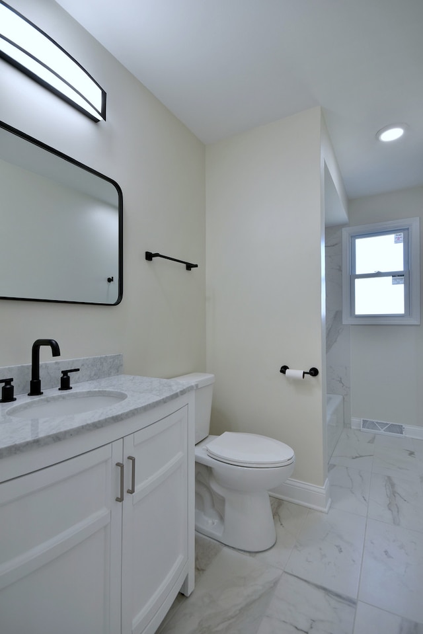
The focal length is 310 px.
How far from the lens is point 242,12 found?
52.8 inches

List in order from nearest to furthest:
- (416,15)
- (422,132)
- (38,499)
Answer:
1. (38,499)
2. (416,15)
3. (422,132)

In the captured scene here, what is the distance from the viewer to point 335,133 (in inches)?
86.4

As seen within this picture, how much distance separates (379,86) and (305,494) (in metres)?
2.45

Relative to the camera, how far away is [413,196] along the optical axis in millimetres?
3051

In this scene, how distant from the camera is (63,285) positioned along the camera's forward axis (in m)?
1.28

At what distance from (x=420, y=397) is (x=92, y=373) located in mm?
3071

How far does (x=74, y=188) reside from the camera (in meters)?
1.33

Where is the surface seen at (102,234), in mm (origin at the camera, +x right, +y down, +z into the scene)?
(-520, -393, 1451)

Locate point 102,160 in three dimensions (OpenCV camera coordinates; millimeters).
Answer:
(-526, -753, 1467)

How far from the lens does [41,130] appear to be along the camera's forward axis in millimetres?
1201

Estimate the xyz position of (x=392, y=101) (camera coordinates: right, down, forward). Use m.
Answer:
(1.10, -1.32, 1.86)

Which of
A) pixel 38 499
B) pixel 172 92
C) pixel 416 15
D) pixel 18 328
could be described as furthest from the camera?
pixel 172 92

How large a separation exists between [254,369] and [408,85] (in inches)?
75.3

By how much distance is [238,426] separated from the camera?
7.14 ft

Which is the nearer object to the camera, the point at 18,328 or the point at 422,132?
the point at 18,328

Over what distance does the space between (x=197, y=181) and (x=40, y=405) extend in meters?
1.84

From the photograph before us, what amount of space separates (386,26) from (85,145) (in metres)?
1.49

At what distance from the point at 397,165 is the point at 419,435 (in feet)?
8.22

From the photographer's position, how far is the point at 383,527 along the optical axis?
1.67 meters

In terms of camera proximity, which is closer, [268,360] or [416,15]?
[416,15]

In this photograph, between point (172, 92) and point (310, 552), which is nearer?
point (310, 552)

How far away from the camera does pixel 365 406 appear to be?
3.22 m
